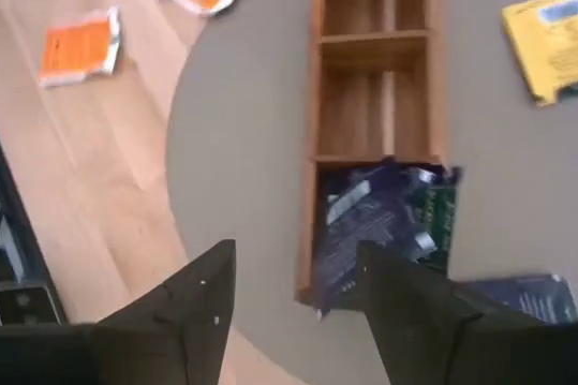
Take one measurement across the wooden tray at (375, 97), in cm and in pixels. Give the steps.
Physical size ~ 7.5 cm
Edges: (307, 148), (445, 156)
Size in pixels = sqrt((445 - 307)**2 + (156 - 148)**2) = 138 px
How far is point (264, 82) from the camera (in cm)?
27.3
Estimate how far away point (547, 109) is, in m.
0.23
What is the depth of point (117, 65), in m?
0.31
